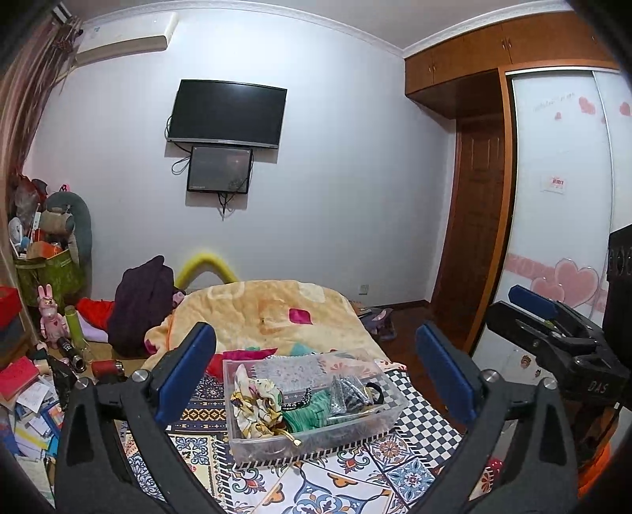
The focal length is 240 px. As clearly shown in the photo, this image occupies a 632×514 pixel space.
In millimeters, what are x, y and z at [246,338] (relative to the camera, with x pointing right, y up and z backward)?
(-231, -272, -743)

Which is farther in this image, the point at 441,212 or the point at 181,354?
the point at 441,212

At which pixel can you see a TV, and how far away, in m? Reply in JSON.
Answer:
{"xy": [227, 115], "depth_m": 1.272}

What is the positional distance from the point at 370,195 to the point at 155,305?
5.464 feet

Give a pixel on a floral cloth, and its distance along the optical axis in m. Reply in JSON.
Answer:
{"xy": [253, 403], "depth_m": 0.271}

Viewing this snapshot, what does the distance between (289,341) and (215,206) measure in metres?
1.14

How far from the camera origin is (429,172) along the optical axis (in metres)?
2.06

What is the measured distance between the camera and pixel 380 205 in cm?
193.8

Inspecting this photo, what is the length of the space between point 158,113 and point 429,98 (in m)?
2.18

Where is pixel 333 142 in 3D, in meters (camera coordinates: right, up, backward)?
(0.123, 0.826, -1.650)

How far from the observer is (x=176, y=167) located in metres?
1.30

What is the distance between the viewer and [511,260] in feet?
3.46

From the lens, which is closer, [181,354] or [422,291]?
[181,354]

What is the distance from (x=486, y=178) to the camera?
5.663ft

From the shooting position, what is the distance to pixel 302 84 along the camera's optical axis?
56.61 inches

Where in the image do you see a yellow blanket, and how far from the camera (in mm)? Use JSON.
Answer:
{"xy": [277, 312], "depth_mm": 859}

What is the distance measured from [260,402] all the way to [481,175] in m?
2.37

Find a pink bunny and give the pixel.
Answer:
[49, 316]

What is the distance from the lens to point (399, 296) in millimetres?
2295

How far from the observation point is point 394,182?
1934 millimetres

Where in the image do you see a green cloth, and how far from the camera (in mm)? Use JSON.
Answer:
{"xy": [306, 413], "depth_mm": 288}

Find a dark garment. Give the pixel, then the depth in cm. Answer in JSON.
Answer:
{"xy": [142, 293], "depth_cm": 73.9}

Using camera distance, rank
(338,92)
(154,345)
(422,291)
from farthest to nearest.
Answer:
(422,291) → (338,92) → (154,345)
